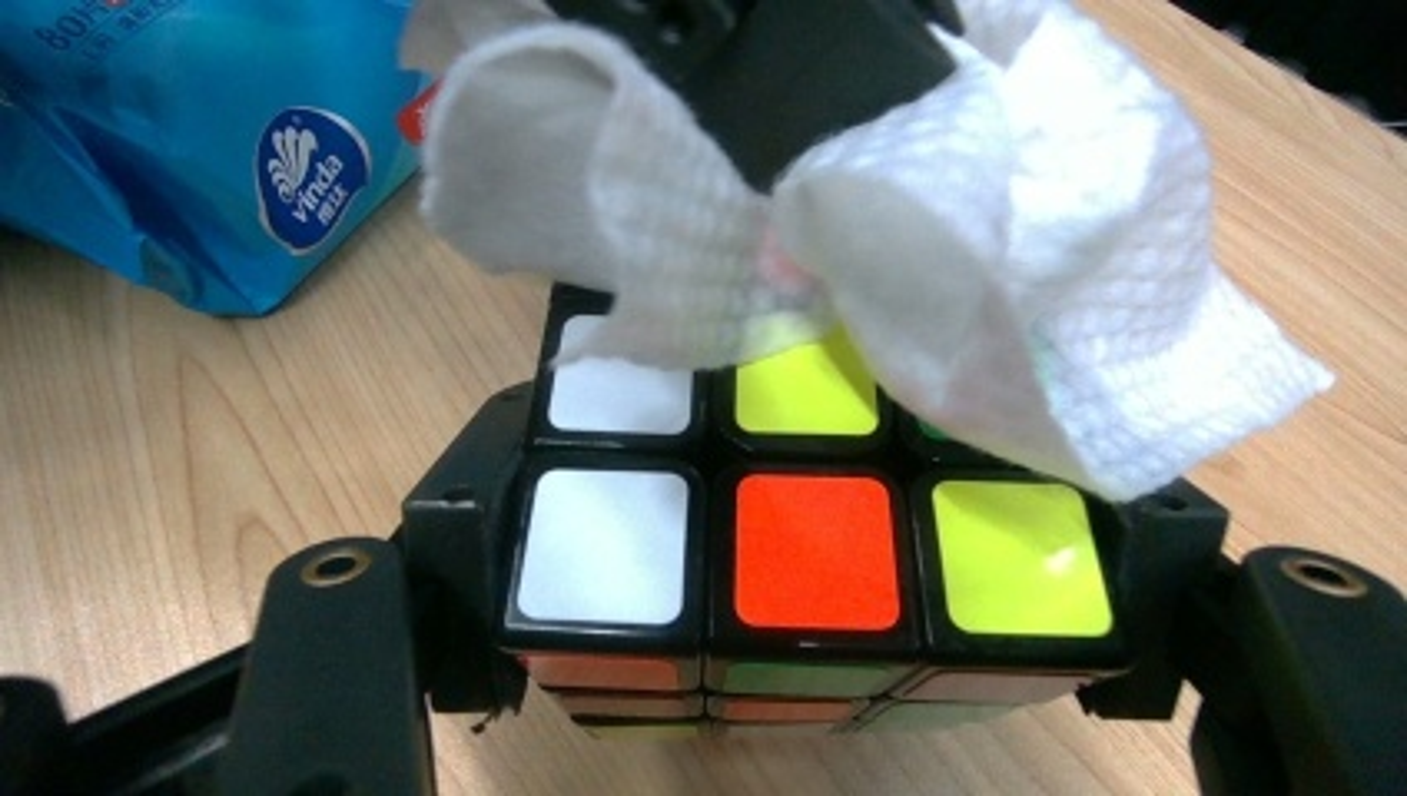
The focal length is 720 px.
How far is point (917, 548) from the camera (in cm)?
7.1
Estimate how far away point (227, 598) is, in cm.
14.3
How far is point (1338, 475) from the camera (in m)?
0.205
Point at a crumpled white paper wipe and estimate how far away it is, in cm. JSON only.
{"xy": [1010, 270], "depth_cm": 6.3}
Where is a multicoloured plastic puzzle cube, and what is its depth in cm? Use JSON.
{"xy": [814, 548], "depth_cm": 7.1}
